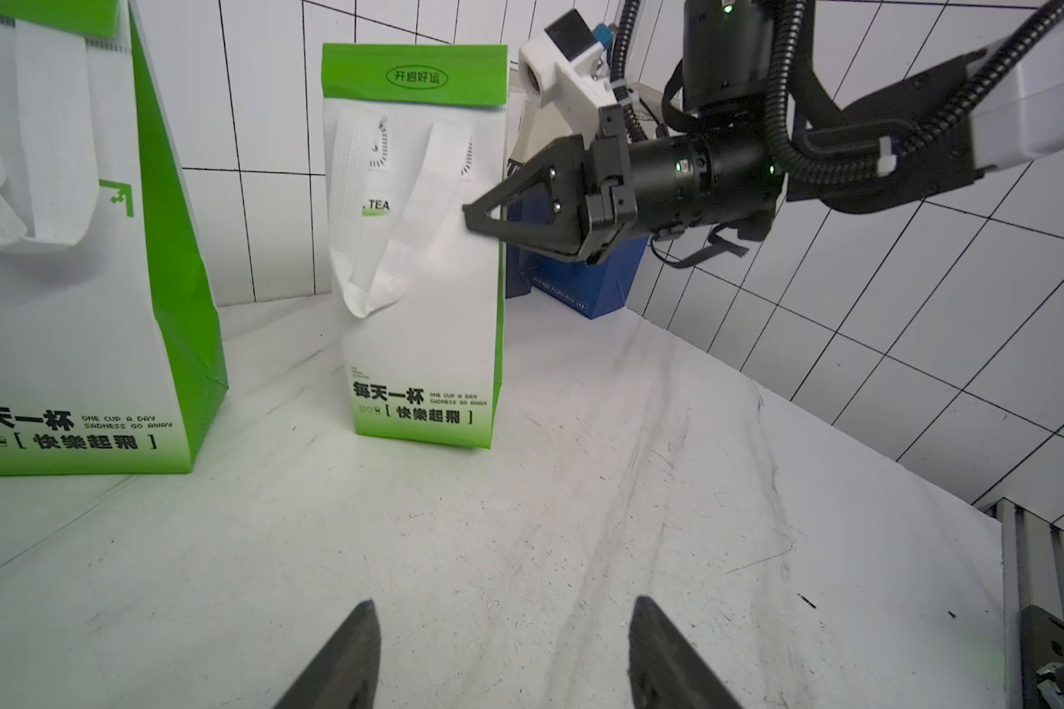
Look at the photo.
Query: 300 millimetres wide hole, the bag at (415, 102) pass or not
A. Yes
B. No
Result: A
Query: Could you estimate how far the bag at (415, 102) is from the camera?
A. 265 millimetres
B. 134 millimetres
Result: A
